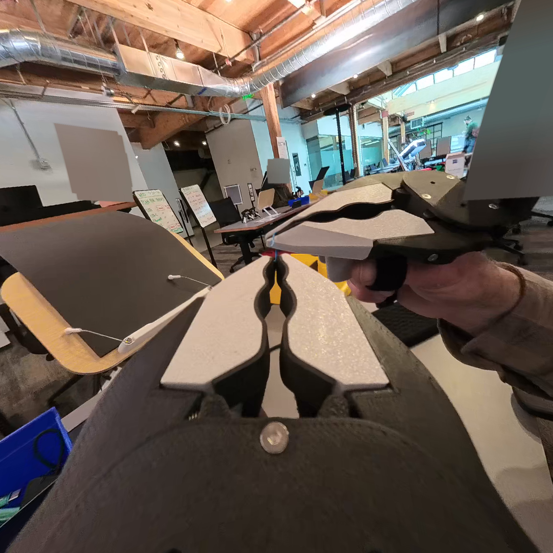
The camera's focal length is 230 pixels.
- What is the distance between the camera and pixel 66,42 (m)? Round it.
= 2.30
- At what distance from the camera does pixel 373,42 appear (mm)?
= 3328
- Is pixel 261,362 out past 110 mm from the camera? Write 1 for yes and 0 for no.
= 0
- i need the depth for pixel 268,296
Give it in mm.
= 98
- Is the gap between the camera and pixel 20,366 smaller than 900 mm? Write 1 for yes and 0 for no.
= 0
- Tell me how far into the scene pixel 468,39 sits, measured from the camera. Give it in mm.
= 4827
